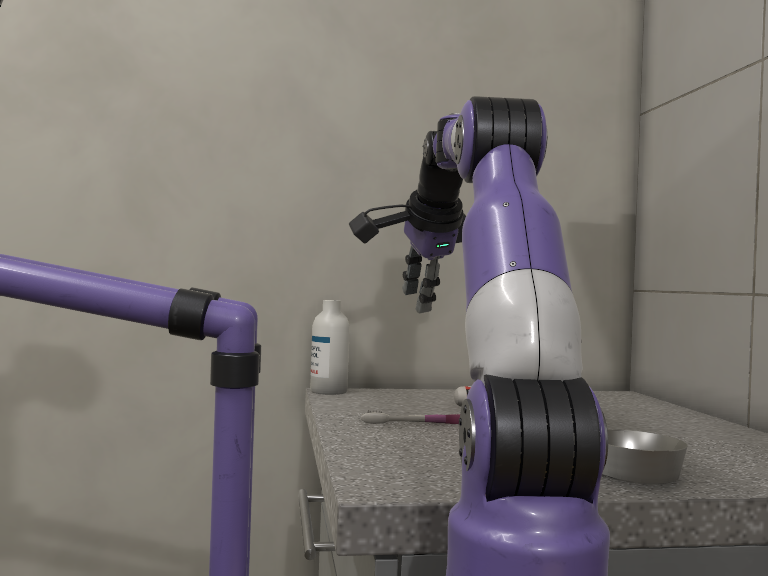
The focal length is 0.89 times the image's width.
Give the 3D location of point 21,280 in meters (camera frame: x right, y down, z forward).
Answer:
(-0.169, -0.004, 0.320)

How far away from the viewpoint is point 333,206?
1.089 meters

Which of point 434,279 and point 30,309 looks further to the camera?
point 30,309

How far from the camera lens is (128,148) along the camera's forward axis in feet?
3.411

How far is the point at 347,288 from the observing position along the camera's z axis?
109.4 cm

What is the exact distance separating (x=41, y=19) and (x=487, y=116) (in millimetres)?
832

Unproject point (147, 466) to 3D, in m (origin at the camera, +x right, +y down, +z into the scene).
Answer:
(-0.363, 0.274, 1.050)

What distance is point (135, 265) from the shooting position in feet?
3.423

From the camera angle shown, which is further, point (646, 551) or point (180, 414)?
point (180, 414)

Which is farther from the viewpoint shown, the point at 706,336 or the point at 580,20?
the point at 580,20

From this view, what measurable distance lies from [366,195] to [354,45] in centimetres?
23.9

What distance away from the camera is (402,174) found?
3.629 ft

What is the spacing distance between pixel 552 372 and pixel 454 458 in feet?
0.950

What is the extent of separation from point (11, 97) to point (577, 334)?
0.950 m

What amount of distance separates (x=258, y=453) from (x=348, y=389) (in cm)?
17.6

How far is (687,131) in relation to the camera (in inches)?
40.53

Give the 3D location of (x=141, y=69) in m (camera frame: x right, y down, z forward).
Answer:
(-0.369, -0.332, 1.041)

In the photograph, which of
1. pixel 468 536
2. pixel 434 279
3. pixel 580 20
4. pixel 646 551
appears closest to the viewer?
pixel 468 536

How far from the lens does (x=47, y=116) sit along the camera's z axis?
102.1 cm

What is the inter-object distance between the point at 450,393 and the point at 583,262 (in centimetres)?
32.7

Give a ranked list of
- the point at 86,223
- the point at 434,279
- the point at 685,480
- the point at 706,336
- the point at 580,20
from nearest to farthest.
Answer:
the point at 685,480 < the point at 434,279 < the point at 706,336 < the point at 86,223 < the point at 580,20

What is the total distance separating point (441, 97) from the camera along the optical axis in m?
1.115

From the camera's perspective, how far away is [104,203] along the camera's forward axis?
103.5 centimetres
